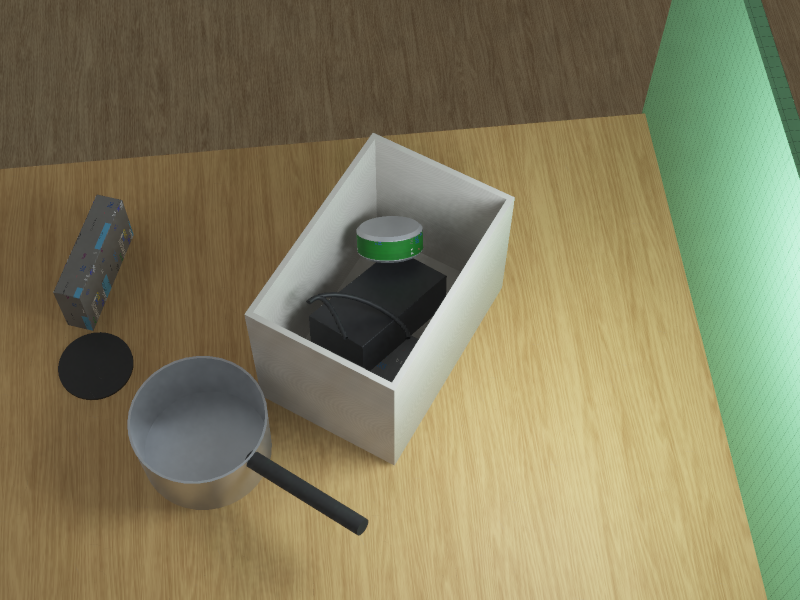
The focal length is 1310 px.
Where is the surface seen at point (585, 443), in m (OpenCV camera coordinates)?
(0.238, 0.184, 1.683)

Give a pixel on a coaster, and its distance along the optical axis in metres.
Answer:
(95, 366), 1.730 metres

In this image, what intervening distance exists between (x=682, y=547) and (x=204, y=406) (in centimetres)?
63.0

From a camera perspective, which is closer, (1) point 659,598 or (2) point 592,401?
(1) point 659,598

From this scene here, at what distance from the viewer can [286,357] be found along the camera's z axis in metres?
1.563

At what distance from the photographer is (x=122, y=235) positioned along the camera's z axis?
179.0 centimetres

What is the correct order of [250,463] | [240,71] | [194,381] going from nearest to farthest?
[250,463], [194,381], [240,71]

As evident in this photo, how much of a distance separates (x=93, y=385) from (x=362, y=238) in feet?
1.330

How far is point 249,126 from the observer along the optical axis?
2.948 metres

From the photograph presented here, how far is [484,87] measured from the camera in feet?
9.857

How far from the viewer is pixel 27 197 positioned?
73.49 inches

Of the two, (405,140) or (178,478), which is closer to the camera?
(178,478)

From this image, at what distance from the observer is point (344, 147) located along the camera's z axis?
191.1 cm

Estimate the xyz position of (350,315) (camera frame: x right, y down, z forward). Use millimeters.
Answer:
(-61, 19, 1612)

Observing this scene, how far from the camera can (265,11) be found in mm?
3115

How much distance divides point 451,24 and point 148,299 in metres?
1.535

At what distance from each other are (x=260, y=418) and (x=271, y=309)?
0.606 feet

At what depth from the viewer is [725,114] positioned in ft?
5.149
